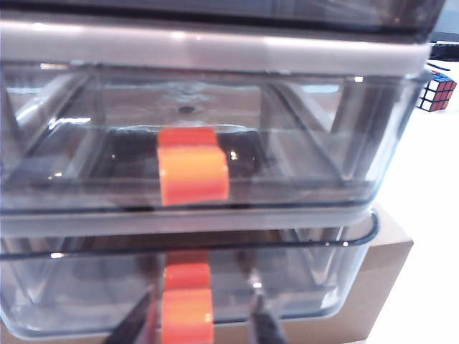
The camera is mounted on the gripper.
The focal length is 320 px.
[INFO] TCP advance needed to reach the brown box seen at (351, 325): 3.0 in
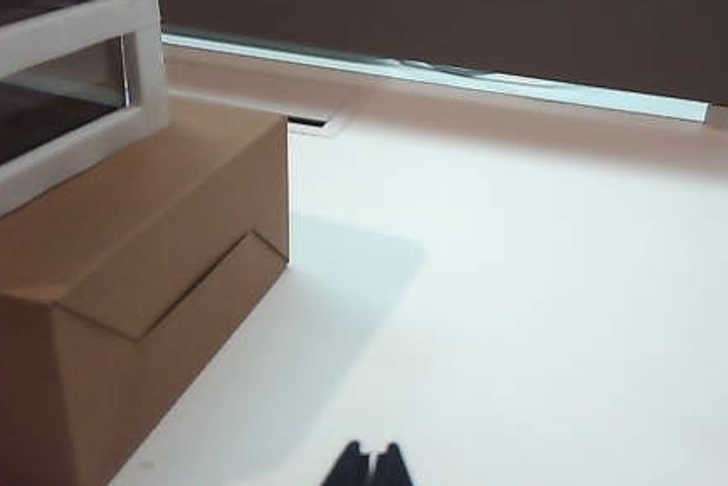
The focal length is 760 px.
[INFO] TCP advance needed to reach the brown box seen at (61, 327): 4.7 in
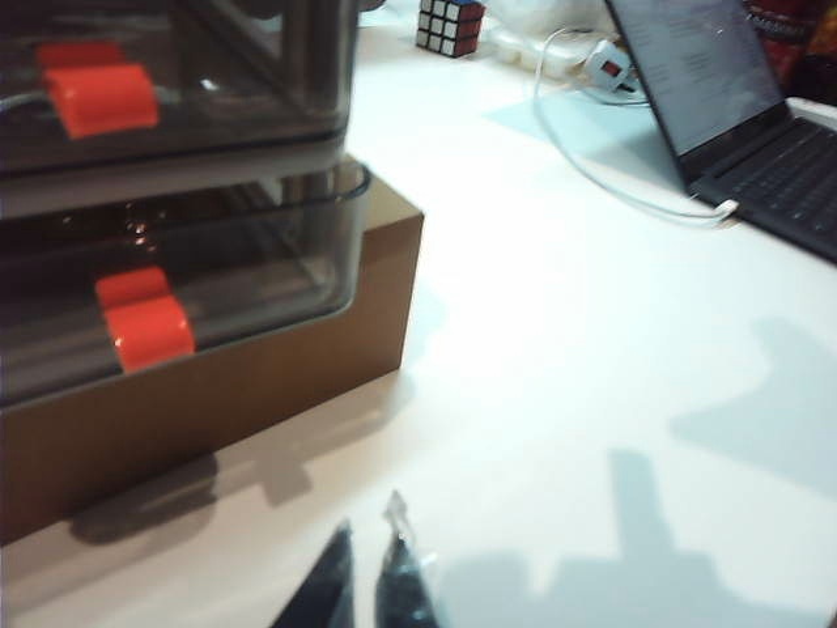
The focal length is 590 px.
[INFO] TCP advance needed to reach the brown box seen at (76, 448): 3.8 in
